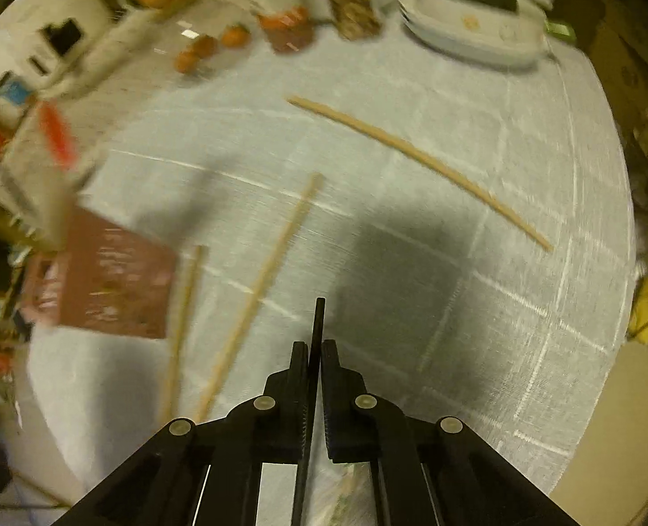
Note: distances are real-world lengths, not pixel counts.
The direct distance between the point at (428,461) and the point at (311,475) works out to 107 mm.
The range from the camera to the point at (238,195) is 199 mm.
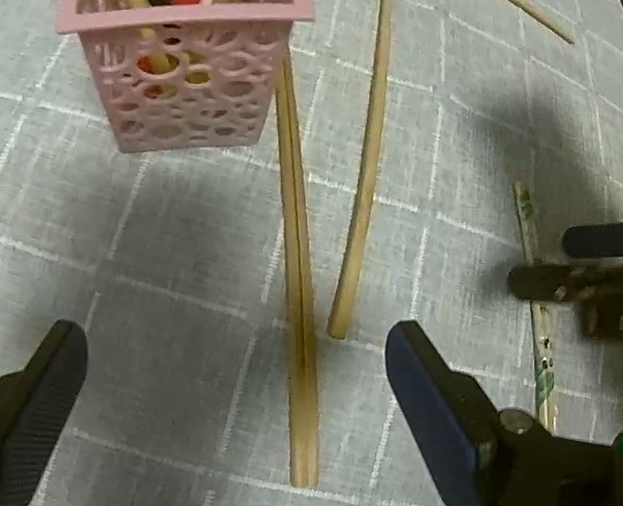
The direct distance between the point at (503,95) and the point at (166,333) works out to 240 mm.
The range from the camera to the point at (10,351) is 169 mm.
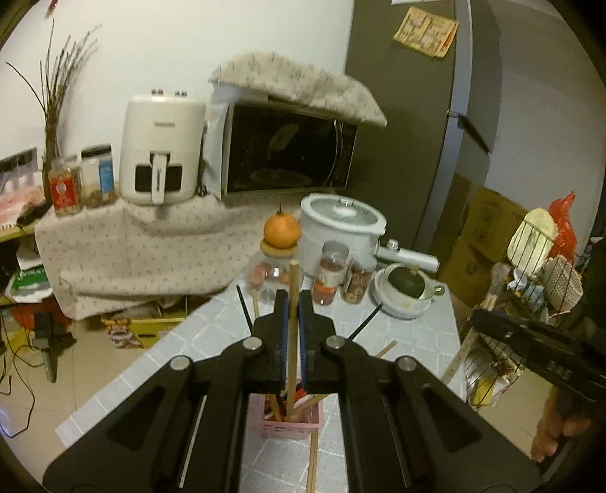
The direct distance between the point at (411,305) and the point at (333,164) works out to 495 mm.
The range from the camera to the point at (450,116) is 576 mm.
